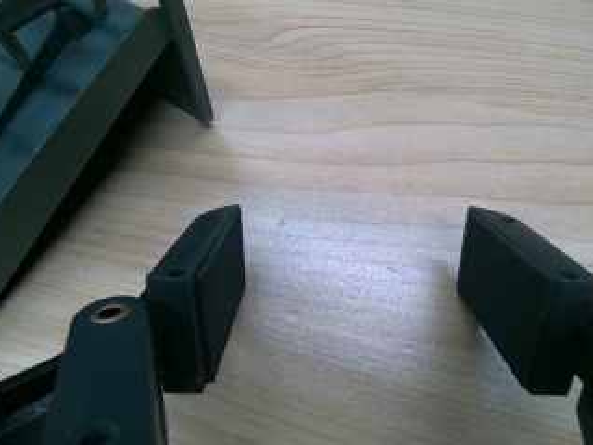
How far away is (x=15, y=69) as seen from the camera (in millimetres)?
92

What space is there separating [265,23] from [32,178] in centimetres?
10.6

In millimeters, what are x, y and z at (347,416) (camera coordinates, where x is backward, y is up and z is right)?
(-91, -44, 12)

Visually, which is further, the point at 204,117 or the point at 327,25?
the point at 327,25

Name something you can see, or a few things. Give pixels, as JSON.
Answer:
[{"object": "wire basket", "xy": [12, 139]}]

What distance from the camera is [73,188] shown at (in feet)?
0.410

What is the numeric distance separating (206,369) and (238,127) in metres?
0.087

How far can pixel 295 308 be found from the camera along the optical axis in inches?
4.08

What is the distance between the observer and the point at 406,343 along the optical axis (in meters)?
0.098

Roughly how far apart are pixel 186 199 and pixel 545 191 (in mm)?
108

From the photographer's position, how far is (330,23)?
159 millimetres

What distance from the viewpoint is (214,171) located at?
0.126m

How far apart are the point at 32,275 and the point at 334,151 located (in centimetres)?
9.2

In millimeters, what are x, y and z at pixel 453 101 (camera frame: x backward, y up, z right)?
(-136, 42, 54)

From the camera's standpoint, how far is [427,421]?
0.293ft

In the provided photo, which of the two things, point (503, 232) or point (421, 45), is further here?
point (421, 45)

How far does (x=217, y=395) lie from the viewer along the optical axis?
0.312 ft

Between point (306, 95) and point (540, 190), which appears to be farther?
point (306, 95)
